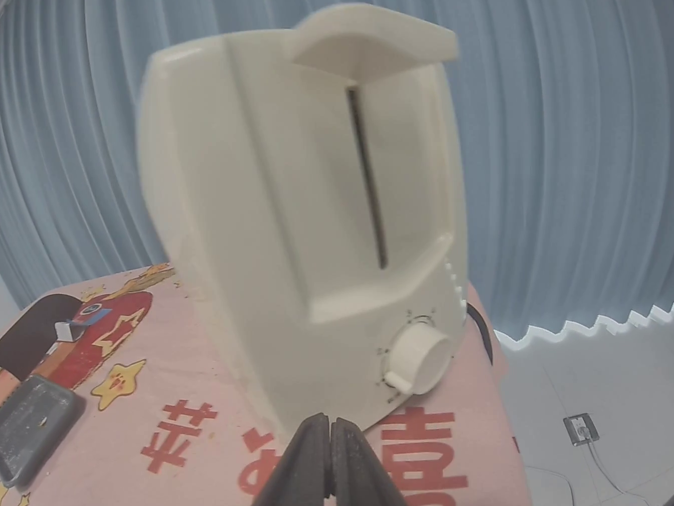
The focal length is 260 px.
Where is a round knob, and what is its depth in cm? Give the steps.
Position in the image: (414, 359)
Opposite edges: (401, 393), (434, 327)
Apparent span = sqrt((434 - 401)^2 + (393 - 327)^2) = 74 px
True span ≈ 3.0 cm
Distance from the camera = focal length * true span / apparent span = 260 * 3.0 / 74 = 10.5 cm
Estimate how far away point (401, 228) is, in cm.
9.6
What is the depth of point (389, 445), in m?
0.11
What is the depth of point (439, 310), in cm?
11.5
